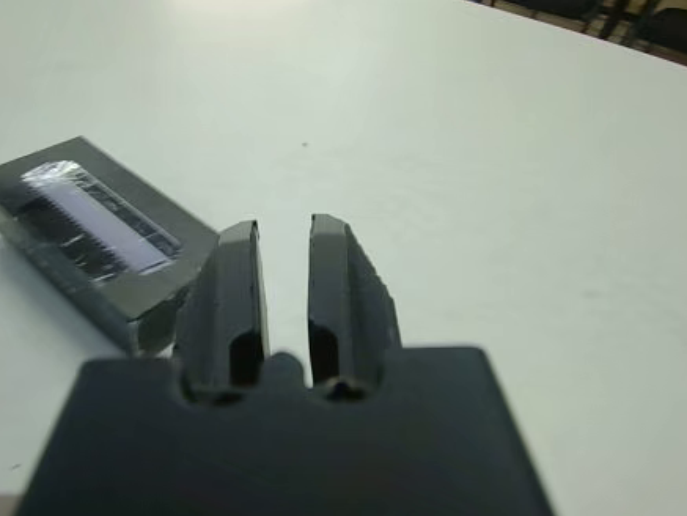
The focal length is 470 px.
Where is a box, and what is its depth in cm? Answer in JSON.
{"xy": [121, 250], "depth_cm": 19.1}
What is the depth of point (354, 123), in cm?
33.3
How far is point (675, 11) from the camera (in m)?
1.85
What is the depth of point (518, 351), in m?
0.20
